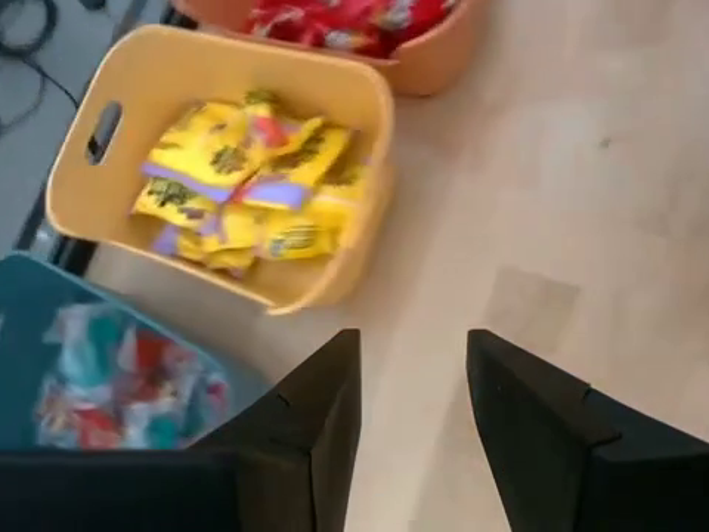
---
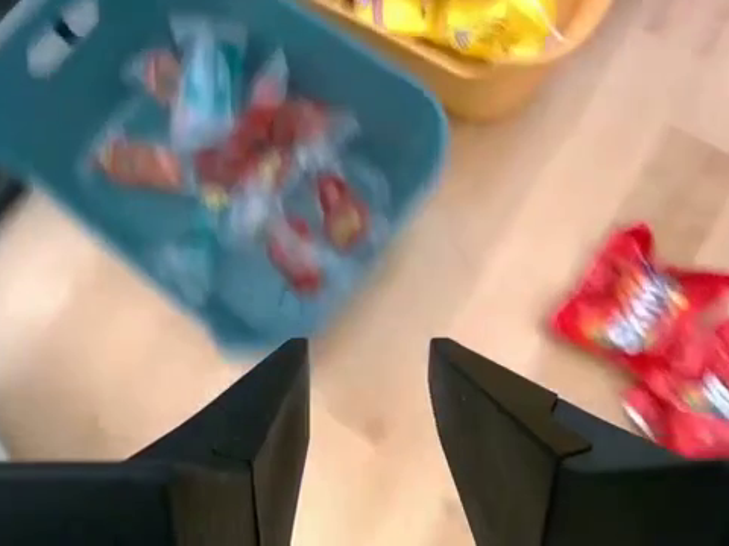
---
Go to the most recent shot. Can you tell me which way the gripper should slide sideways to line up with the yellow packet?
right

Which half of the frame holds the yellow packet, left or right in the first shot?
left

